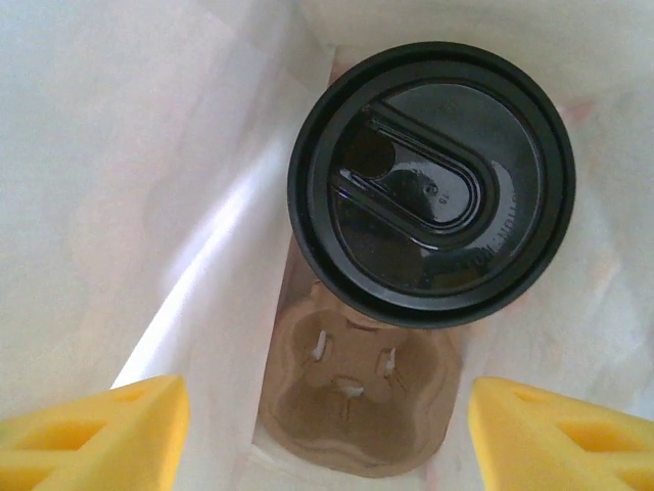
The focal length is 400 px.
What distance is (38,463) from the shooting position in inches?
2.28

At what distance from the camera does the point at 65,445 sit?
72 millimetres

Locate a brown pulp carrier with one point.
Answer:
(357, 399)

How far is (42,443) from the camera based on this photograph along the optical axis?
6.8 cm

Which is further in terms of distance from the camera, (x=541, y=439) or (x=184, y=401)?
(x=184, y=401)

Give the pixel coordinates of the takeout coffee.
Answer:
(431, 185)

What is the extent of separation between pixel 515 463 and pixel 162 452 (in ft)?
0.224

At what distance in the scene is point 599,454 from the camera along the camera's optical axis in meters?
0.060

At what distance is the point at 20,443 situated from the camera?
6.4 centimetres

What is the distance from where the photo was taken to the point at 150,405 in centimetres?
7.6

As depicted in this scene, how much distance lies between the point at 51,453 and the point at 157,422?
0.021 meters

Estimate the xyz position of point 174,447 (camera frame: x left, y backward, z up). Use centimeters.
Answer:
(3.2, -8.8, -4.4)

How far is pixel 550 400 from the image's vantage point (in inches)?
3.03

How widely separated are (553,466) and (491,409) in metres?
0.021

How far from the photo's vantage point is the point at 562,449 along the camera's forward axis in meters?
0.061

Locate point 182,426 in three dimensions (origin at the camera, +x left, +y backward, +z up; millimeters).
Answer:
(32, -92, -41)
